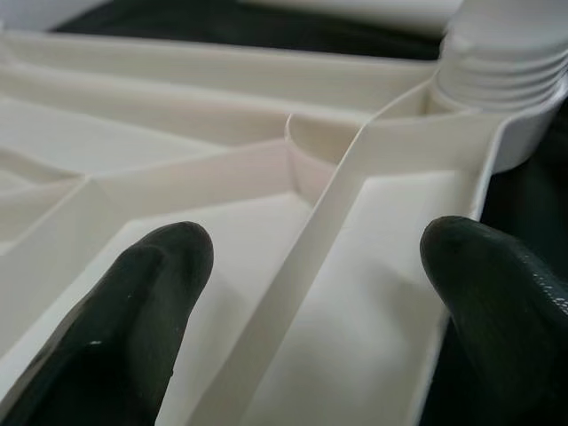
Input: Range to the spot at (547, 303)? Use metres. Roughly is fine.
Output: Roughly 0.06 m from the viewpoint.
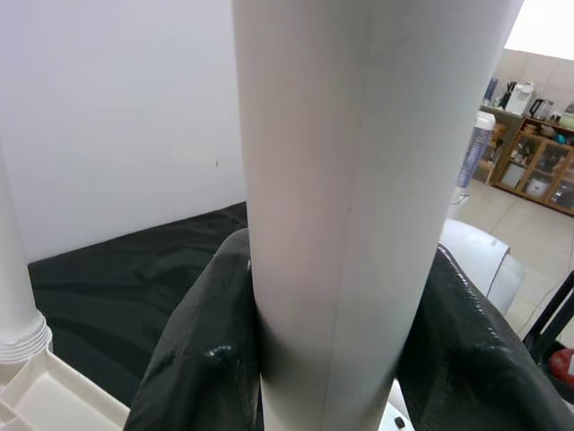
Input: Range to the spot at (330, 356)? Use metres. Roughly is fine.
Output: Roughly 0.06 m from the viewpoint.
